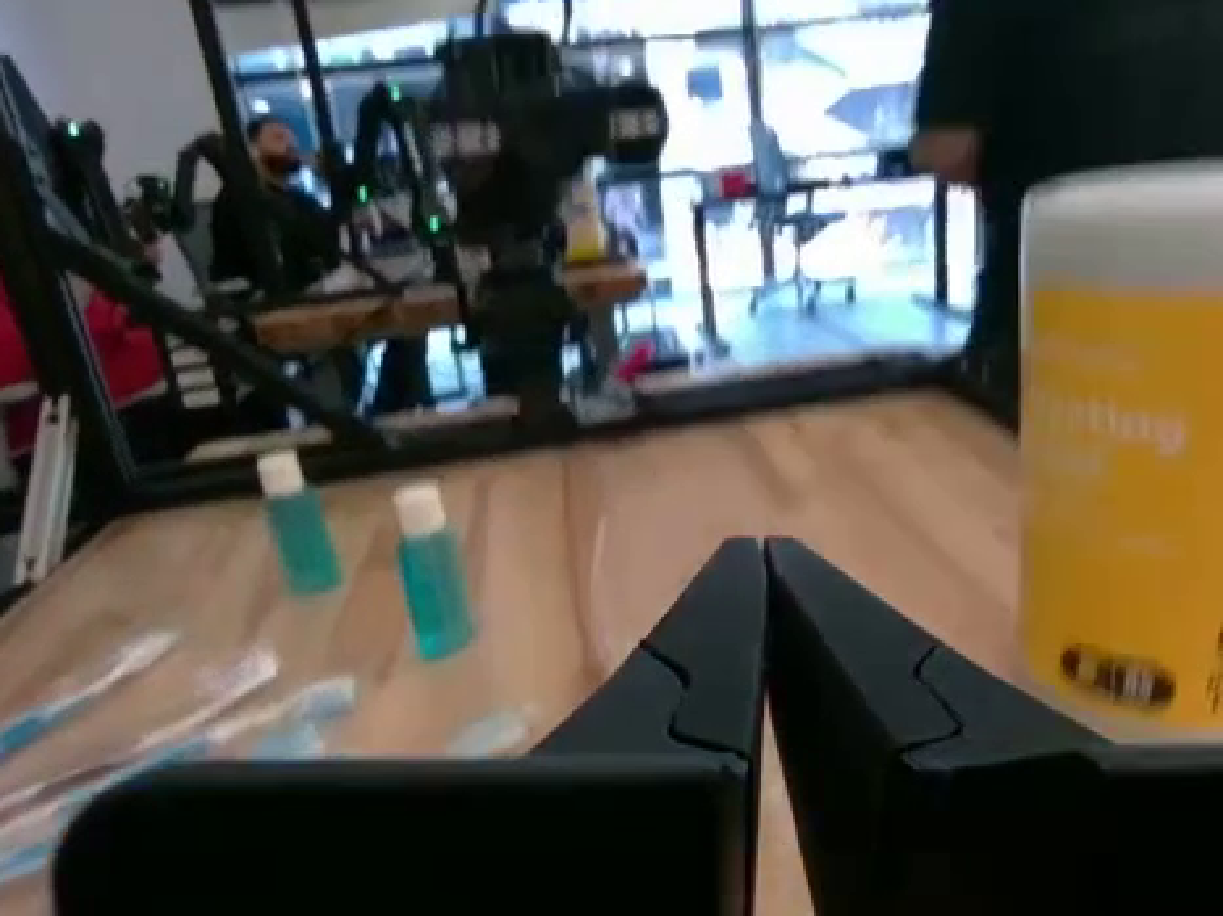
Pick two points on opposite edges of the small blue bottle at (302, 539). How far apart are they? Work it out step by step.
Real size ≈ 9.5 cm
Endpoints: (276, 452), (319, 595)
Apparent size = √((319 − 276)² + (595 − 452)²) = 149 px
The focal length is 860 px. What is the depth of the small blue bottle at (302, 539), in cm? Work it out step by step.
Distance = focal length × real size ÷ apparent size = 860 × 9.5 ÷ 149 = 54.8 cm
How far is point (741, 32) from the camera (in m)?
4.357
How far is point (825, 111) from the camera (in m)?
4.528
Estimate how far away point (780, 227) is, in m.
4.450
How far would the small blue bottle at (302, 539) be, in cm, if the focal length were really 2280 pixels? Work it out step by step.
Distance = focal length × real size ÷ apparent size = 2280 × 9.5 ÷ 149 = 145.4 cm
